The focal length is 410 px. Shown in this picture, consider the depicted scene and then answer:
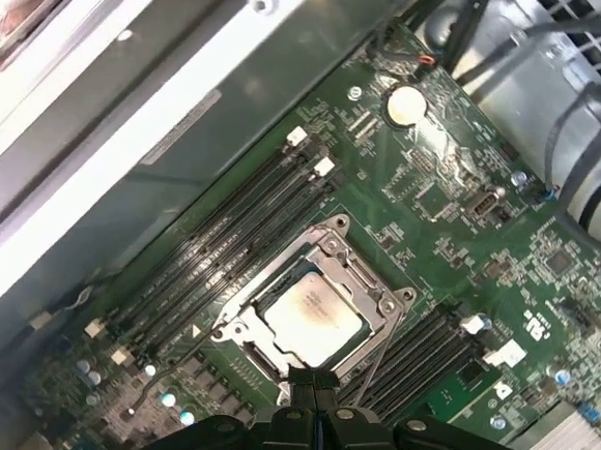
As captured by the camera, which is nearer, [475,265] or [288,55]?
[288,55]

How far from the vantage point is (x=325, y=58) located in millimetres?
194

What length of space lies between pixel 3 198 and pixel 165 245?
15.5 centimetres

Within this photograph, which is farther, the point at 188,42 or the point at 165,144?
the point at 165,144

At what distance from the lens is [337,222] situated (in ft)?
0.761

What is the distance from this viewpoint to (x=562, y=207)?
207 mm

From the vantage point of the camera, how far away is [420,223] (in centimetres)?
23.1

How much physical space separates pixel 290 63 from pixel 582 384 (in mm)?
244

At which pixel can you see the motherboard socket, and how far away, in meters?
[364,276], 0.227 meters

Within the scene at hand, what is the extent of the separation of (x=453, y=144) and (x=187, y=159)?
0.148 meters

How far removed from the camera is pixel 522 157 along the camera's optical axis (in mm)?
241

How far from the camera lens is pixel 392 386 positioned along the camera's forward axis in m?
0.236

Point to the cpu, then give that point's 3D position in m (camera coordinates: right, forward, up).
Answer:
(315, 316), at (0.008, 0.226, -0.050)

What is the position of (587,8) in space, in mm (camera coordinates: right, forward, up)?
(143, 209, 108)

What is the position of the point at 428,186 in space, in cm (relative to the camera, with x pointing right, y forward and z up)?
(7.1, 23.0, 2.1)

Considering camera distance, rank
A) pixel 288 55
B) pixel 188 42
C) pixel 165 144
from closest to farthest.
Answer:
pixel 188 42 → pixel 165 144 → pixel 288 55

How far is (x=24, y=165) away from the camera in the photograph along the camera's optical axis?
0.075 m

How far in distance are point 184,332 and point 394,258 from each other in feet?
0.417

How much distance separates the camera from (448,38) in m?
0.234
